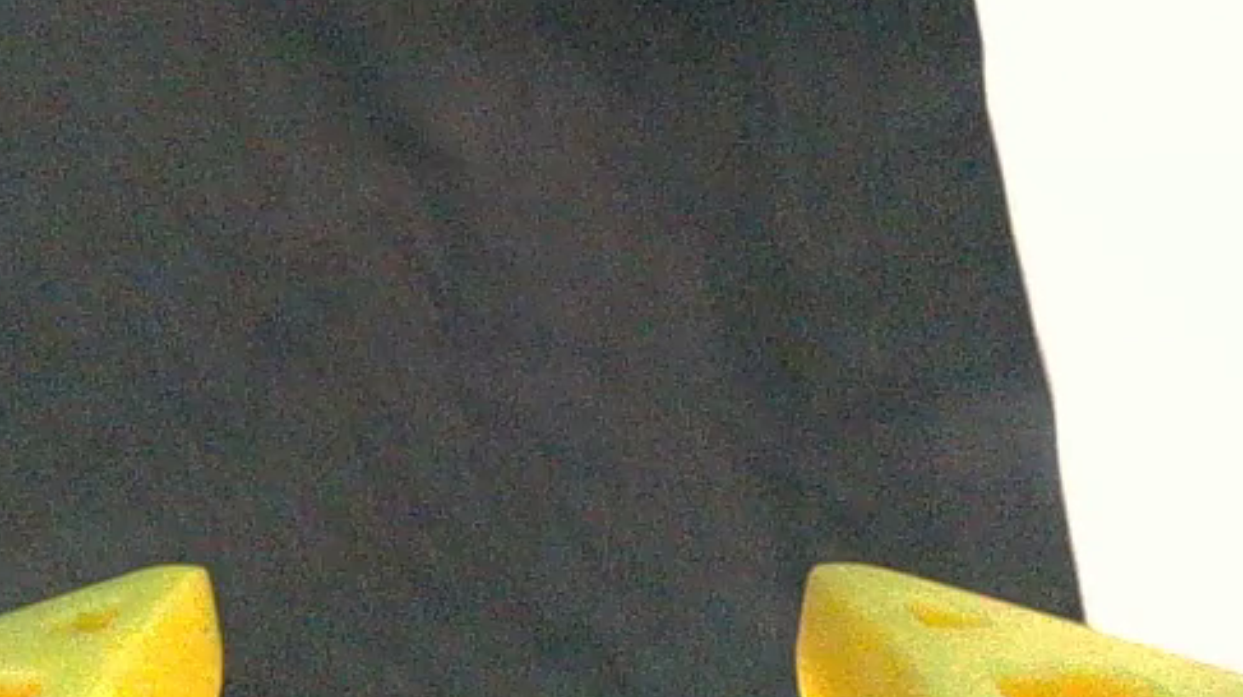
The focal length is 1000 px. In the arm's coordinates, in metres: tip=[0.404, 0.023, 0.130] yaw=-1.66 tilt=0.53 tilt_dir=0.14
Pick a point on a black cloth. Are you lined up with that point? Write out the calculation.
Black cloth: pixel (333, 113)
Spot straight below the gripper: (581, 440)
Offset right in the image ≈ -0.055 m
Offset up in the image ≈ 0.072 m
Image right, in the arm's axes = (cos(yaw), sin(yaw)) = (cos(-1.66), sin(-1.66)) = (-0.089, -0.996)
Image up, in the arm's axes = (-sin(yaw), cos(yaw)) = (0.996, -0.089)
Move = offset right · image right + offset up · image up = -0.055 · (-0.089, -0.996) + 0.072 · (0.996, -0.089) = (0.077, 0.048) m
Goal = tip + move = (0.404, 0.023) + (0.077, 0.048) = (0.481, 0.071) m
Length of the move = √(0.077² + 0.048²) = 0.091 m
Lined up (within 0.02 m)? 0.091 ≥ 0.02, so no
